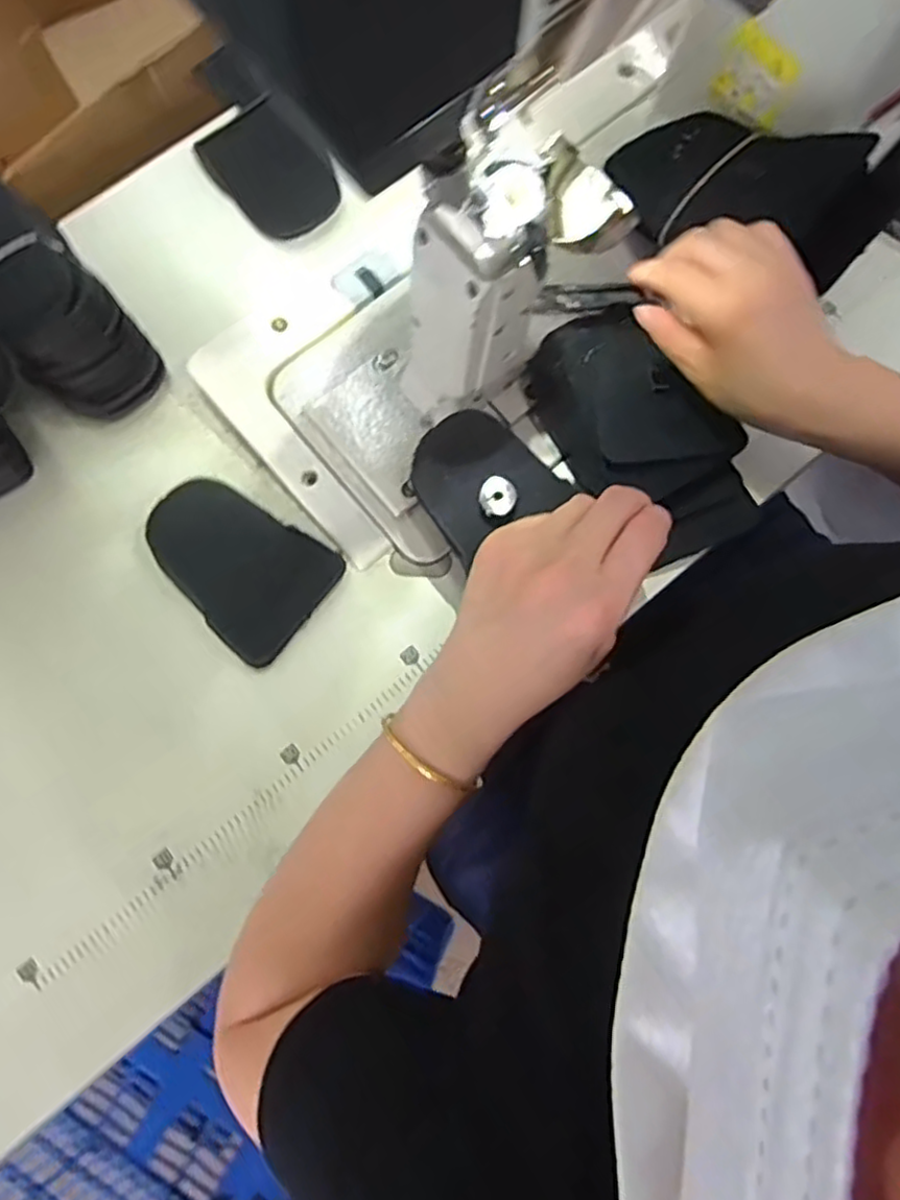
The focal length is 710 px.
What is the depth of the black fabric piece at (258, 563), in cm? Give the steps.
Endpoints: (160, 499), (308, 621)
Real size: about 13.2 cm
Size in the image = sqrt((308 - 160)^2 + (621 - 499)^2) = 192 px
Depth = focal length * real size / size in the image = 710 * 13.2 / 192 = 48.8 cm
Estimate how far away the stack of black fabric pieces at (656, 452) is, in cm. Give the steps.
Endpoints: (546, 337), (739, 534)
Real size: about 18.6 cm
Size in the image = sqrt((739 - 546)^2 + (534 - 337)^2) = 276 px
Depth = focal length * real size / size in the image = 710 * 18.6 / 276 = 47.8 cm
